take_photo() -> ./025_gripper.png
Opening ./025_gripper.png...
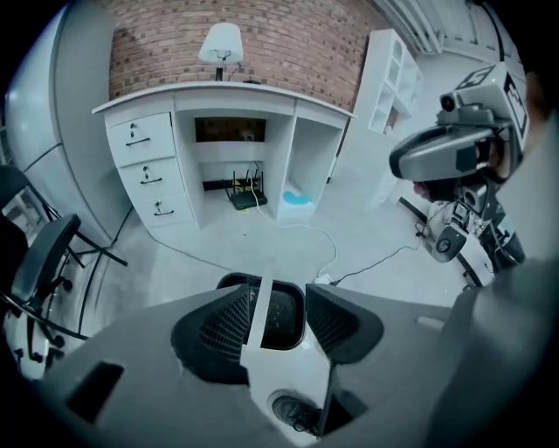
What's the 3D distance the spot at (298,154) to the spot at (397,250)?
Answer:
121.1 cm.
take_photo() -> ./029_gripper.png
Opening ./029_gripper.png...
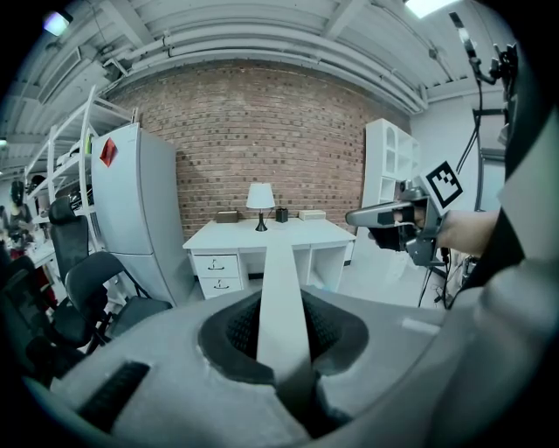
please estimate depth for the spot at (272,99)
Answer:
107.5 cm.
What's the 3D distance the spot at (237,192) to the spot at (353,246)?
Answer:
168.3 cm.
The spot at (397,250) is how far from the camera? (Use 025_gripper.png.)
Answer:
88.7 cm.
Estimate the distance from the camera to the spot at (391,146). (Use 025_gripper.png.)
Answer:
84.1 cm.
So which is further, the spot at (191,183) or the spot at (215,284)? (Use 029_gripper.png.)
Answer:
The spot at (191,183).
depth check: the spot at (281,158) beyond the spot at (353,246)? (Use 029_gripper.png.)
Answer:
No.
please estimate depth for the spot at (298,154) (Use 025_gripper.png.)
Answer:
109.9 cm.
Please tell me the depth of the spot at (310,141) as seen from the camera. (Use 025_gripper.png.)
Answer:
90.9 cm.
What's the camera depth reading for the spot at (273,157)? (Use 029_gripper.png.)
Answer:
125.2 cm.
